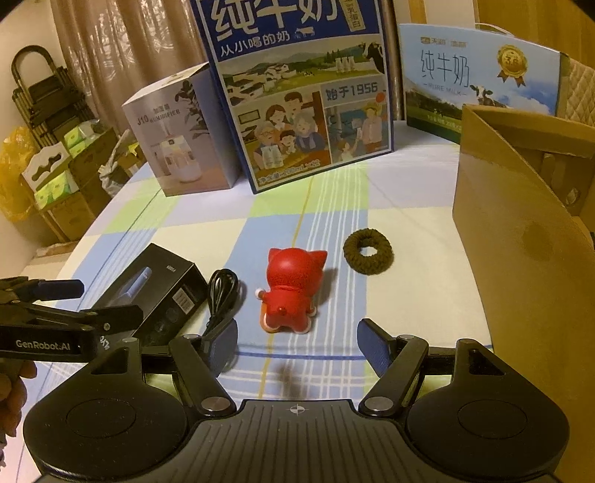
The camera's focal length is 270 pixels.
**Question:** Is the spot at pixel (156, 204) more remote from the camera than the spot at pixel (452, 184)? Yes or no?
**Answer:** Yes.

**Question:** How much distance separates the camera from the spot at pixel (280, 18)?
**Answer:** Roughly 0.22 m.

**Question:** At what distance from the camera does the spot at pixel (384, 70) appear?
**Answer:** Roughly 0.29 m.

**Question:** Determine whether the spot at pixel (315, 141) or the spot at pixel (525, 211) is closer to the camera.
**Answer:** The spot at pixel (525, 211).

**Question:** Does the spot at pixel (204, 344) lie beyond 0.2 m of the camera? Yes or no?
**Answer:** No.

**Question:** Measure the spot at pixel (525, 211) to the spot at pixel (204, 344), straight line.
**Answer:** Roughly 0.17 m.

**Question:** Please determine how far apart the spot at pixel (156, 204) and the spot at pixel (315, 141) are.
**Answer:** Roughly 0.28 m.

